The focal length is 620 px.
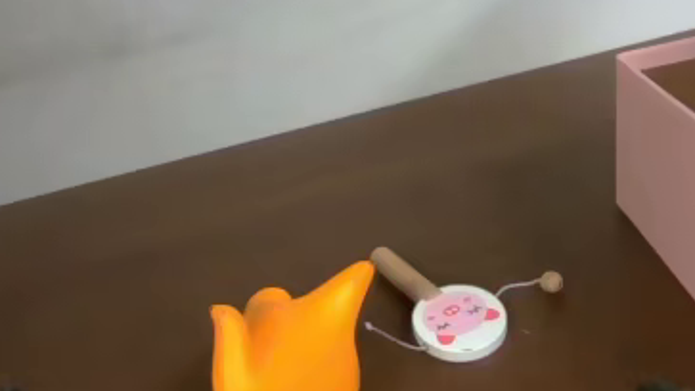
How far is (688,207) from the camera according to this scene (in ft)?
1.006

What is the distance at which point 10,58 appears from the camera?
0.575m

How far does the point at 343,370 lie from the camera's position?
0.281m

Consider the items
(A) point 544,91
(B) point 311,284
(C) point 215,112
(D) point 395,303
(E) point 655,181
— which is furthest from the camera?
(C) point 215,112

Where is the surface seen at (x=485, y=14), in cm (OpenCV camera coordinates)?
(13.2, -17.3, 59.6)

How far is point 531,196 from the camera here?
0.435 metres

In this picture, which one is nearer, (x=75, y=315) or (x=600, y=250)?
(x=600, y=250)

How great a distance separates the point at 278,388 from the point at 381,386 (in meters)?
0.085

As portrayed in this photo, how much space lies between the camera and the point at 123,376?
37.2 cm

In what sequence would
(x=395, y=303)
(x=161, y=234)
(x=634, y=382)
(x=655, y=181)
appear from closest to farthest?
(x=634, y=382)
(x=655, y=181)
(x=395, y=303)
(x=161, y=234)

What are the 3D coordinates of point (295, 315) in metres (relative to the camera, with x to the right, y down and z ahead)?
(-0.024, 0.055, 0.287)

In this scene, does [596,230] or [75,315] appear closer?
[596,230]

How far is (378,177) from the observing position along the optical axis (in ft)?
1.672

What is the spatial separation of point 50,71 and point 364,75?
0.987 feet

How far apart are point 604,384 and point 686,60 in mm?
188

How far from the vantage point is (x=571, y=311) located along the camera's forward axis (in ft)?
1.098

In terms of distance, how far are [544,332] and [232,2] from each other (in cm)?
40.6

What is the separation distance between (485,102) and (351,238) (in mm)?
222

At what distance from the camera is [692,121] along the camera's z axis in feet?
0.943

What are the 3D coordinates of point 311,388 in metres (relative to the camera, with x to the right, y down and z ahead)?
(-0.015, 0.080, 0.259)

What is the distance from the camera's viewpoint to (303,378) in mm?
260

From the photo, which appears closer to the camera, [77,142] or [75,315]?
[75,315]

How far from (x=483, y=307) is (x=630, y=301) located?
3.04 inches
